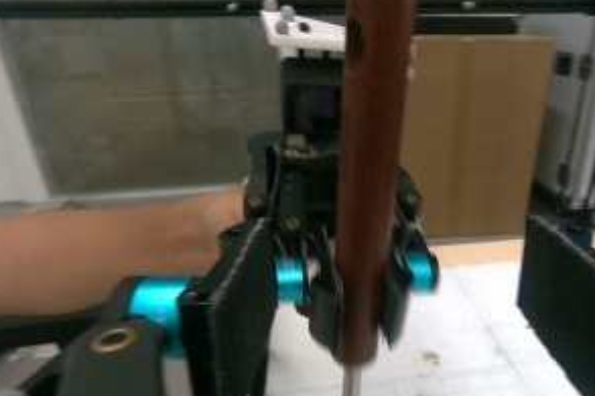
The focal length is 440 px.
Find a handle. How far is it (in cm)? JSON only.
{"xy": [370, 171], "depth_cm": 12.8}
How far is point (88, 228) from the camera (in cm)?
35.7
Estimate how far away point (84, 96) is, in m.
2.345
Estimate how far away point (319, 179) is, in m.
0.219
